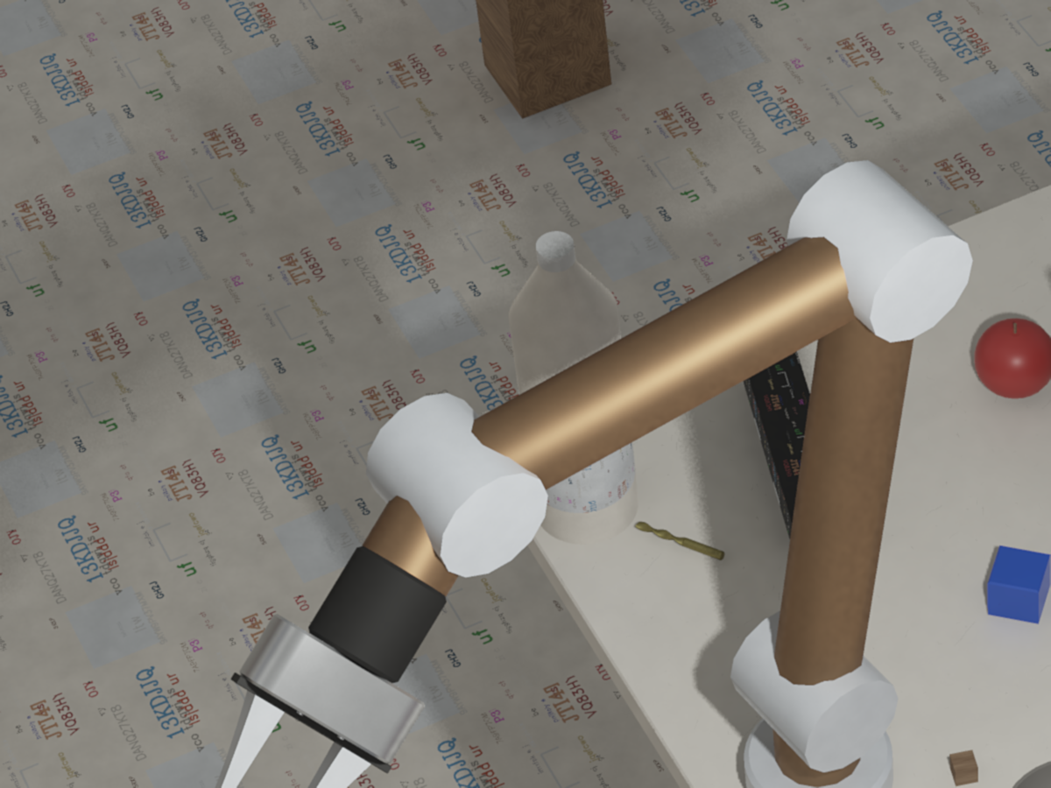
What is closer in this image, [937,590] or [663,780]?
[937,590]

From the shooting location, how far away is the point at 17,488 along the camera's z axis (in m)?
4.400

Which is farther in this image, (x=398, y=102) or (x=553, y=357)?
(x=398, y=102)

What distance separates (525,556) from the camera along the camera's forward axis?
4.263 metres

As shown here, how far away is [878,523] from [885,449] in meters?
0.077

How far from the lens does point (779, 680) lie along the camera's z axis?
3.003 m

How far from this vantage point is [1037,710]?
3.147m

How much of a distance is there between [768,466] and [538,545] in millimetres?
208

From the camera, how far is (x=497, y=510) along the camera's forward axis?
271.0 centimetres

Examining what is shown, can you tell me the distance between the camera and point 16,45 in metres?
4.909

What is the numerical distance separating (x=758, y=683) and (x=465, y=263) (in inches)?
63.81

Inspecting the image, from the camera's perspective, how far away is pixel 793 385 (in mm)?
3357

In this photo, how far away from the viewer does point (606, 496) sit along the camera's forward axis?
3.272 meters

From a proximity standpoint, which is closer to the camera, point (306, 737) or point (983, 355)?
point (983, 355)

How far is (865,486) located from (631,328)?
1.638 meters

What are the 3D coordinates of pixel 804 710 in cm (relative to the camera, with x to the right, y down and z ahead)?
(21.0, 23.9, 298.4)

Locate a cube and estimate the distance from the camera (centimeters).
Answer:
[1019, 584], 318.2 centimeters

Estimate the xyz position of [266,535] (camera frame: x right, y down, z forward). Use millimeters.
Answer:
(-282, 154, 4318)
